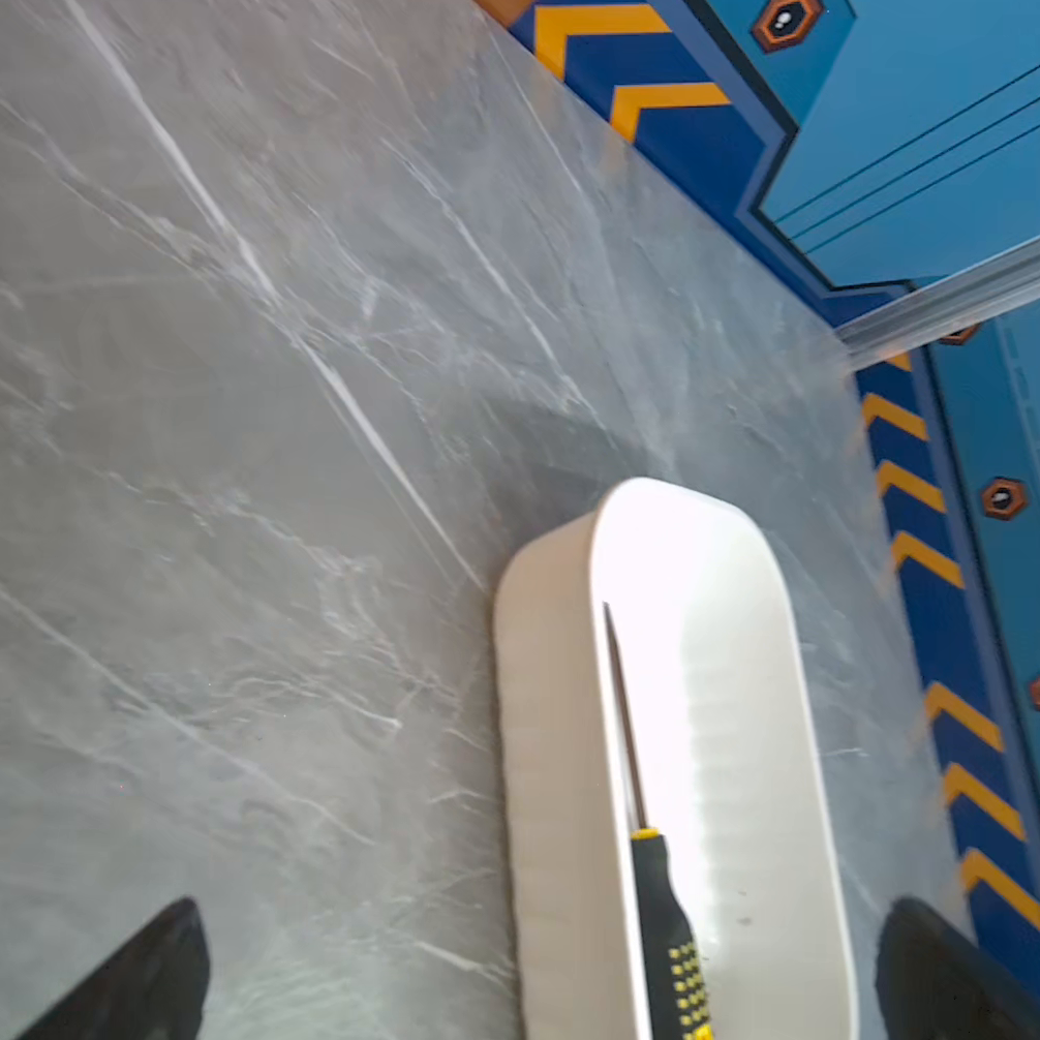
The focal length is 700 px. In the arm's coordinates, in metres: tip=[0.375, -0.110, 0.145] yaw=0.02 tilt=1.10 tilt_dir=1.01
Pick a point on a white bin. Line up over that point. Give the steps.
White bin: at (666, 553)
Where the gripper would land: (166, 901)
Gap right in the image ≈ 0.212 m
Gap up in the image ≈ 0.142 m
Image right, in the arm's axes = (cos(yaw), sin(yaw)) = (cos(0.02), sin(0.02)) = (1.000, 0.020)
Image up, in the arm's axes = (-sin(yaw), cos(yaw)) = (-0.020, 1.000)
Move = gap right × image right + gap up × image up = 0.212 × (1.000, 0.020) + 0.142 × (-0.020, 1.000) = (0.209, 0.146) m
Goal = tip + move = (0.375, -0.110) + (0.209, 0.146) = (0.584, 0.036) m
Length of the move = √(0.209² + 0.146²) = 0.255 m
Already lined up (within 0.02 m)? 0.255 ≥ 0.02, so no
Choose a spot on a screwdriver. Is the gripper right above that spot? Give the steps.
Screwdriver: at (679, 1002)
Where the gripper would land: (166, 901)
Gap right in the image ≈ 0.192 m
Gap up in the image ≈ -0.044 m
Image right, in the arm's axes = (cos(yaw), sin(yaw)) = (cos(0.02), sin(0.02)) = (1.000, 0.020)
Image up, in the arm's axes = (-sin(yaw), cos(yaw)) = (-0.020, 1.000)
Move = gap right × image right + gap up × image up = 0.192 × (1.000, 0.020) + (-0.044) × (-0.020, 1.000) = (0.193, -0.040) m
Goal = tip + move = (0.375, -0.110) + (0.193, -0.040) = (0.568, -0.150) m
Length of the move = √(0.193² + (-0.040)²) = 0.197 m
Lined up (within 0.02 m)? 0.197 ≥ 0.02, so no
